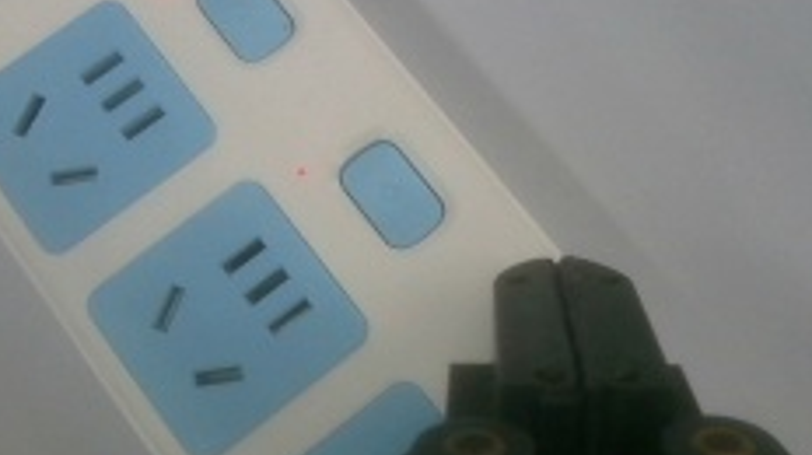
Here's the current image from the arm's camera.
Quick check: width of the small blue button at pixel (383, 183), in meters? Looks like 0.011 meters.
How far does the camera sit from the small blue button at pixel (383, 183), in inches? Looks like 5.0 inches.
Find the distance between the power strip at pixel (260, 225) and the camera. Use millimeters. The depth is 124 millimeters.
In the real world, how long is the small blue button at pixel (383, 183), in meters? Maybe 0.018 meters.
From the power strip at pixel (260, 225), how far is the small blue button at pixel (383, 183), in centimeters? Best guess: 2.1 centimeters.
